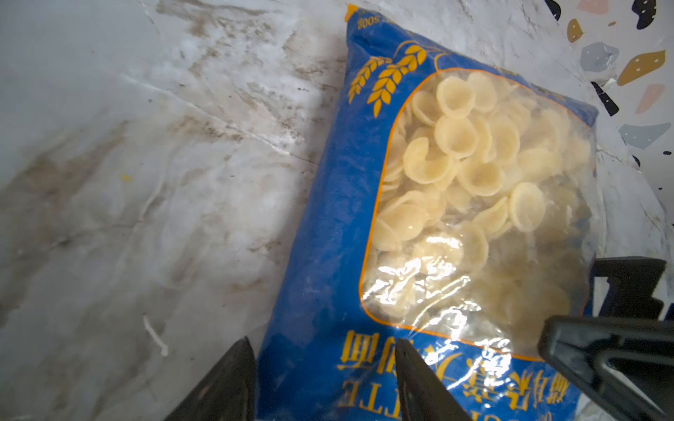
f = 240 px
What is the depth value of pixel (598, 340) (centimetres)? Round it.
8 centimetres.
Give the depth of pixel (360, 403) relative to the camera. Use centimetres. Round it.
9 centimetres.
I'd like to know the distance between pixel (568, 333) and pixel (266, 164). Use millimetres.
143 millimetres.
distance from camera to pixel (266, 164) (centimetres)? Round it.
13 centimetres.
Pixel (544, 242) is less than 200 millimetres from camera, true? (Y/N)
Y.
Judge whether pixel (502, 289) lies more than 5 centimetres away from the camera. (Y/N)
Y.
